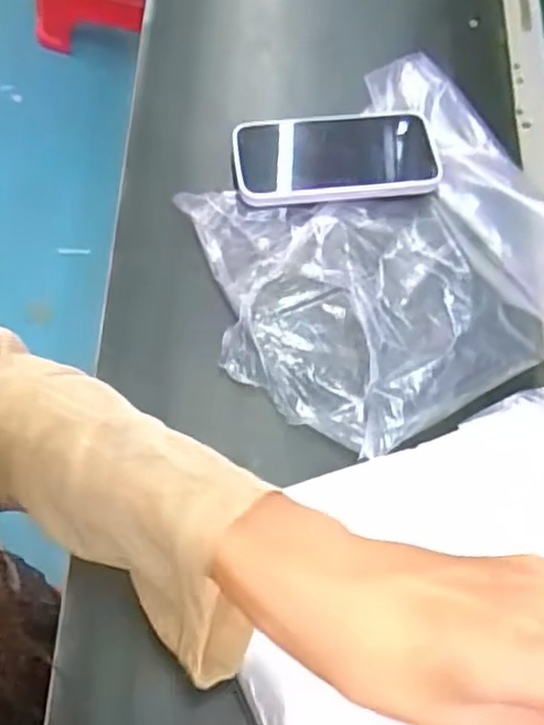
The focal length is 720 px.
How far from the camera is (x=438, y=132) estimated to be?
23.06 inches

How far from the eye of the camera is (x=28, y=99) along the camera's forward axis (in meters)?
1.674

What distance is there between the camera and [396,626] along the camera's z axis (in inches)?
8.61

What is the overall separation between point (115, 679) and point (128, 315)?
0.264 m

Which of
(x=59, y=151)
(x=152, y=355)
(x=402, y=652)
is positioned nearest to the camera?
(x=402, y=652)

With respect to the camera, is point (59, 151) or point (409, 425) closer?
point (409, 425)

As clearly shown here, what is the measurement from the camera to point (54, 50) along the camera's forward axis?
1.594m

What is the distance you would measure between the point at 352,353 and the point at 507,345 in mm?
100

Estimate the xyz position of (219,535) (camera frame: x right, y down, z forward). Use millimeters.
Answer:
(-20, 65, 259)

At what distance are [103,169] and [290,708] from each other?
1.568m

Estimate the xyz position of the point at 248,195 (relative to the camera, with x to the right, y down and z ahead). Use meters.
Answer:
(-0.019, -0.116, 0.541)

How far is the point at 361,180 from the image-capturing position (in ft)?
1.795

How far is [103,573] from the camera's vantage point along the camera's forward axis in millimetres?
381

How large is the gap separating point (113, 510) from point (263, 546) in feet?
0.262

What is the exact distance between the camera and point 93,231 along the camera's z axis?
1819 mm

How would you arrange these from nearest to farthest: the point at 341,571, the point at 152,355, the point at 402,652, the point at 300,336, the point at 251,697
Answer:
1. the point at 402,652
2. the point at 341,571
3. the point at 251,697
4. the point at 300,336
5. the point at 152,355

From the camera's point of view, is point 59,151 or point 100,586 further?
point 59,151

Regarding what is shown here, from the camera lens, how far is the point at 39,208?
182.5 centimetres

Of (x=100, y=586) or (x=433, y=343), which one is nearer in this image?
(x=100, y=586)

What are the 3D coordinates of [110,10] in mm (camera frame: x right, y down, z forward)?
(-323, -679, 1507)

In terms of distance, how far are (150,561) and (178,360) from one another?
0.263 metres

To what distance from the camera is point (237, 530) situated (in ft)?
0.849

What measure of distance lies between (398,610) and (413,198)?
394 mm
